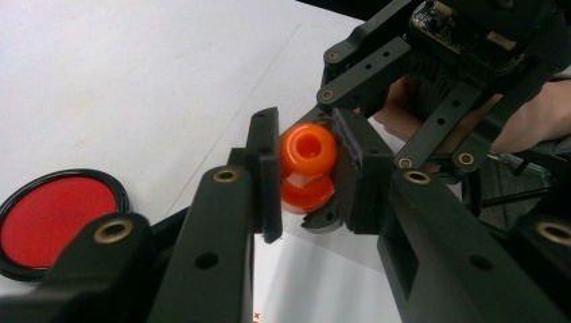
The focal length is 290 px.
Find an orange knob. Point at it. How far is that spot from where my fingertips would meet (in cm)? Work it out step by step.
Where the fingertips would meet: at (298, 148), depth ≈ 10.8 cm
Orange knob: at (307, 148), depth ≈ 10.4 cm
Forward = object depth − fingertip depth = 10.4 − 10.8 = -0.4 cm
Right of the fingertips ≈ 0.3 cm
Down from the fingertips ≈ 0.0 cm
Distance = √(forward² + right² + down²) = √((-0.4)² + 0.3² + 0.0²) = 0.5 cm
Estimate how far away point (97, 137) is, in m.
0.22
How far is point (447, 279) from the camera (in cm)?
5.0
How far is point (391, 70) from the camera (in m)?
0.14
